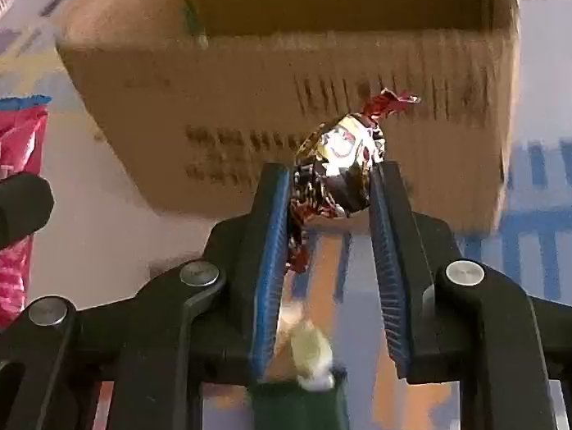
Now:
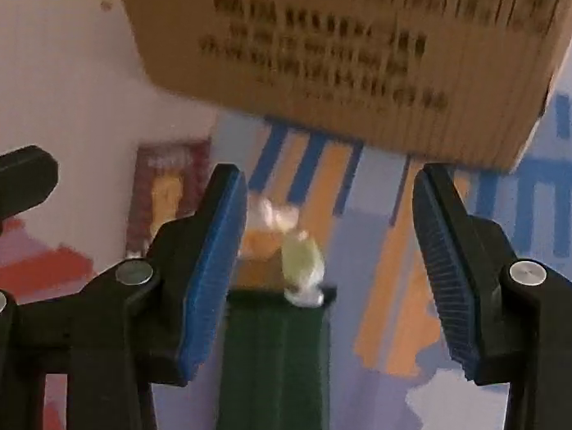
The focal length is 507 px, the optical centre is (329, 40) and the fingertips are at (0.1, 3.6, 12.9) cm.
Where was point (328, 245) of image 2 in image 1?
[333, 329]
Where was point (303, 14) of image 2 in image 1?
[266, 137]
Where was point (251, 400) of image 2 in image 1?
out of view
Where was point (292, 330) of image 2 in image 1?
[311, 411]
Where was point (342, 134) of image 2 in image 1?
[330, 228]
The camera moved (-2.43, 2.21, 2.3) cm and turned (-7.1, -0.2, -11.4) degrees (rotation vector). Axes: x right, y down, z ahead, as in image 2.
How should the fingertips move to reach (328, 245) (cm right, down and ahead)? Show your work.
Match in image 1: (333, 329)
Lens distortion: too large to triangulate
Estimated depth ≈ 24.0 cm
Right of the camera ≈ -0.1 cm
Down from the camera ≈ 10.3 cm
Offset = (right, down, depth) - fingertips = (-0.1, 10.3, 24.0) - (0.1, 3.6, 12.9) = (-0.2, 6.7, 11.1) cm
Between the fingers? no
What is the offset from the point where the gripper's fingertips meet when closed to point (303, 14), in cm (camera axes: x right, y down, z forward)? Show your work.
Match in image 1: (266, 137)
Lens distortion: small
Corrected for the turn = (266, 137) rotated by (7.1, 0.2, 11.4) degrees = (257, 60)
Parallax in x = 257 - 303 = -46 px
Pixels from centre = 257 - 329 = -72 px
Depth = (focal length * move right - pixels from centre * move ahead) / parallax = (507 * (-2.43) - (-72) * 2.3) / (-46) = (-1232.01 - (-165.6)) / (-46) = -1066.41 / (-46) = 23.2 cm
Right of the camera = (x - centre x) * depth / focal length = (303 - 329) * 23.2 / 507 = -1.2 cm
Down from the camera = (y - centre y) * depth / focal length = (14 - 40) * 23.2 / 507 = -1.2 cm
Offset = (right, down, depth) - fingertips = (-1.2, -1.2, 23.2) - (0.1, 3.6, 12.9) = (-1.3, -4.8, 10.3) cm
Between the fingers? no
